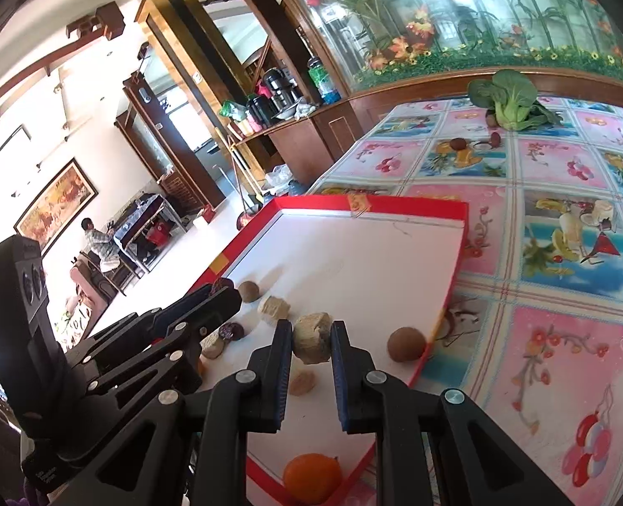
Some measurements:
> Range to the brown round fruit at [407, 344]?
~14.3 cm
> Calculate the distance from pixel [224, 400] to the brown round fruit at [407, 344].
~11.6 cm
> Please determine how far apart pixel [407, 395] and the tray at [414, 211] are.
~20.6 cm
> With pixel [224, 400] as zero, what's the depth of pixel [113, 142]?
~337.6 cm
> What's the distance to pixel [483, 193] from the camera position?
~23.1 cm
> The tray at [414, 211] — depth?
~23.8 cm
